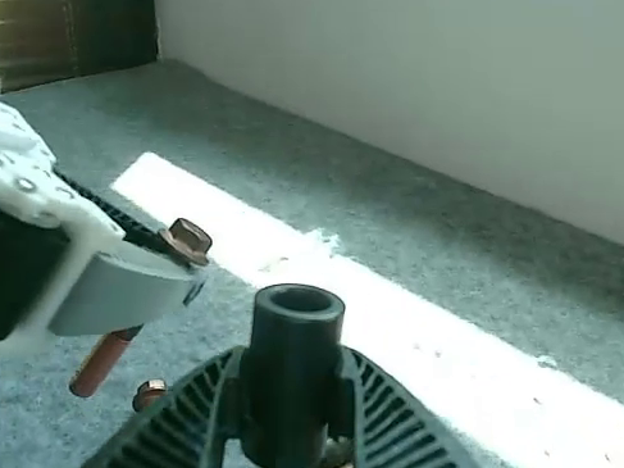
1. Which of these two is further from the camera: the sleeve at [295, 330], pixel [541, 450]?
Pixel [541, 450] is deeper.
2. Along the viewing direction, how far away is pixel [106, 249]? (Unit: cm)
I'd say 14.0 cm.
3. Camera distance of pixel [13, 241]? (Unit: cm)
Around 12.1 cm.
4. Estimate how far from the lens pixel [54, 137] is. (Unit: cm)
Approximately 56.0 cm.
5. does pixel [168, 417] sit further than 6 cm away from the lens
yes
